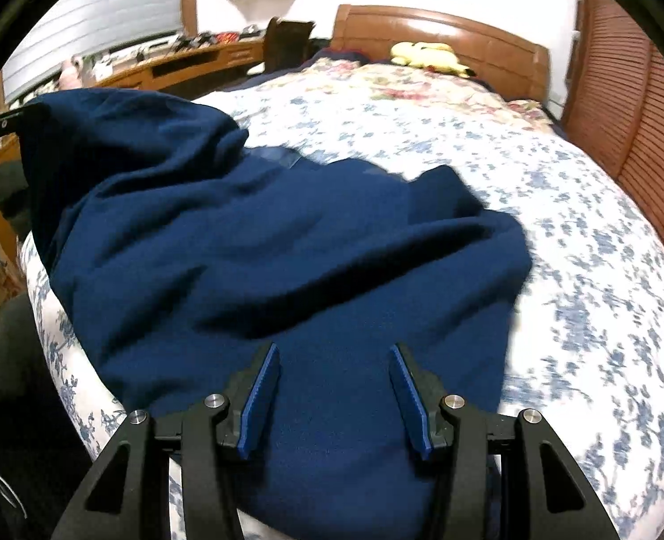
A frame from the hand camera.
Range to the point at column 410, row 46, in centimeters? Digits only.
112.5
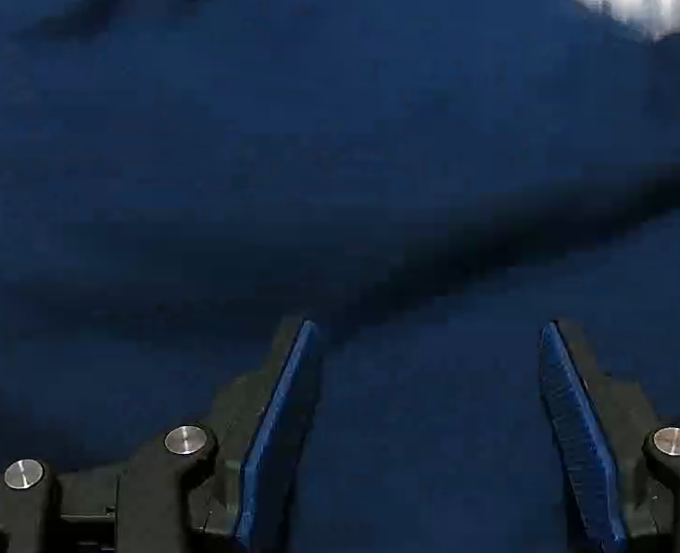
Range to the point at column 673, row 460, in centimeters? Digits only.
6.9
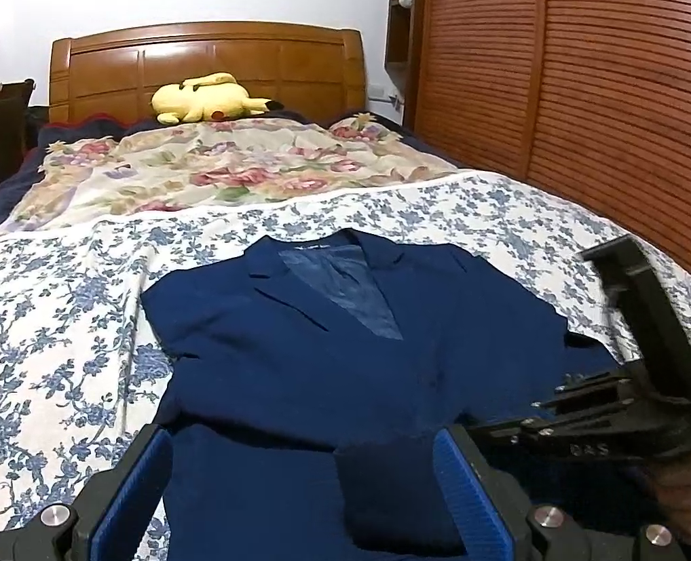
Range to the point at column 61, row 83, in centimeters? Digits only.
129.6
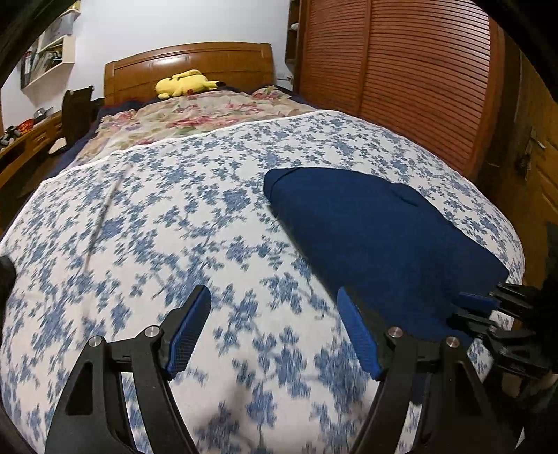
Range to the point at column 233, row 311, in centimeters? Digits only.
19.6
